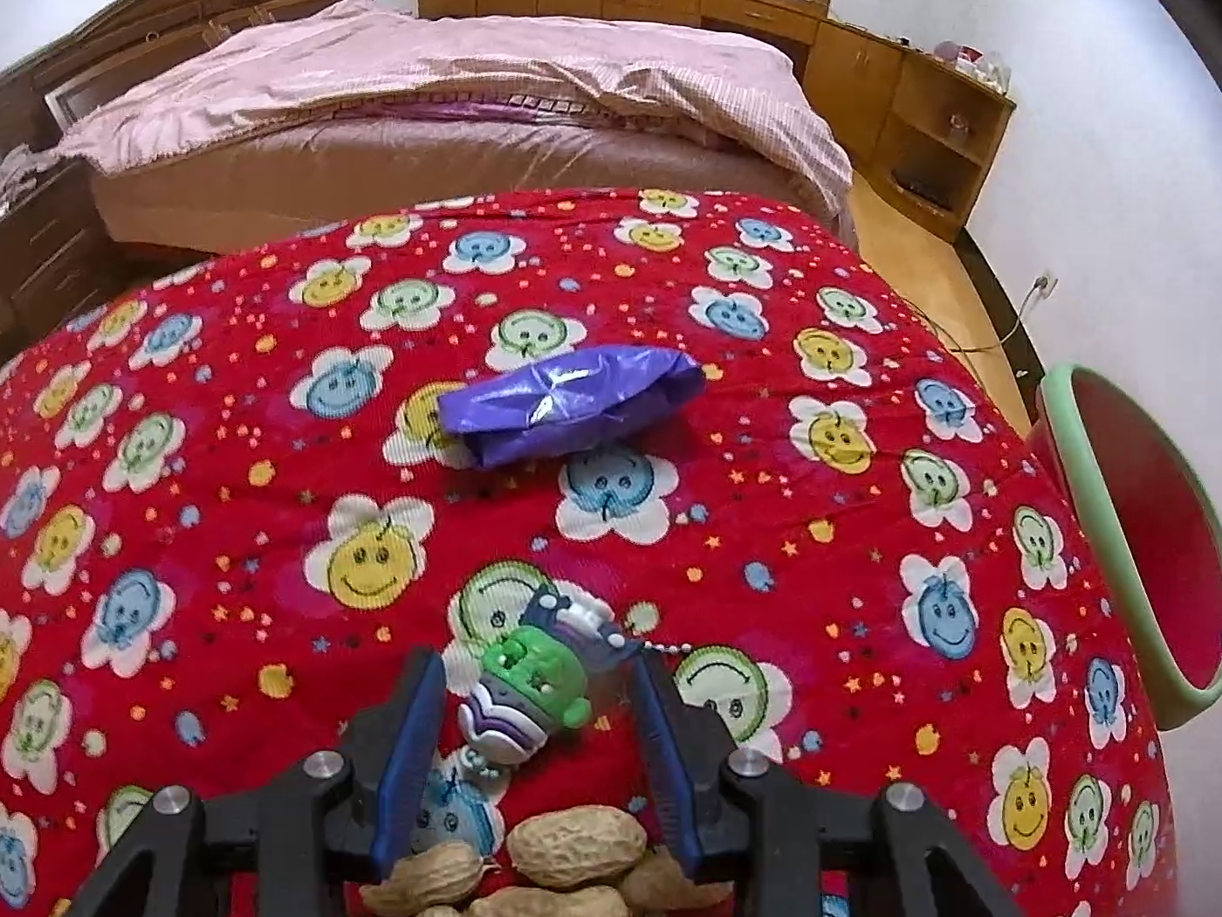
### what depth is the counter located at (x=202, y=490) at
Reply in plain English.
I'd estimate 15.5 cm.

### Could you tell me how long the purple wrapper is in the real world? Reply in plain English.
Estimated 7.7 cm.

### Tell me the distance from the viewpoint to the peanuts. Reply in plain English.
9.5 cm or so.

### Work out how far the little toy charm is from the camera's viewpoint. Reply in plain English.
The depth is 10.9 cm.

